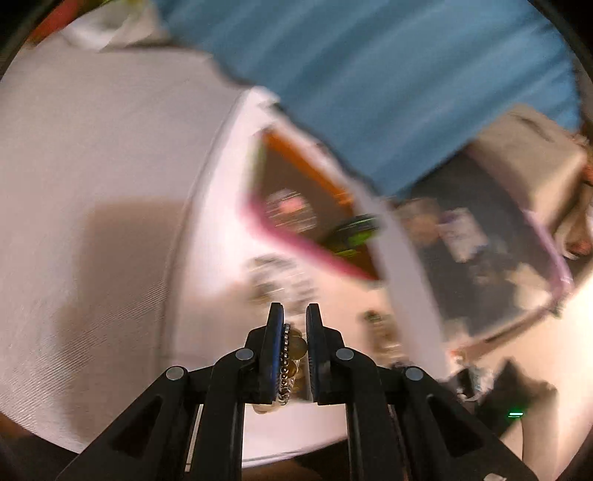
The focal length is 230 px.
is pixel (360,261) more distant from the lens than pixel (237,74)
1. No 2. Yes

1

Compute the depth of pixel (274,366) in camera coordinates.
1. 11 cm 2. 7 cm

2

the depth at pixel (169,135)?
1. 20 cm 2. 14 cm

1

Give me the range from the camera to pixel (259,265).
1. 20 cm 2. 3 cm 3. 6 cm 4. 11 cm

1

For this image, is the camera closer to pixel (99,277) or not, when compared with pixel (308,262)?
1. No 2. Yes

2

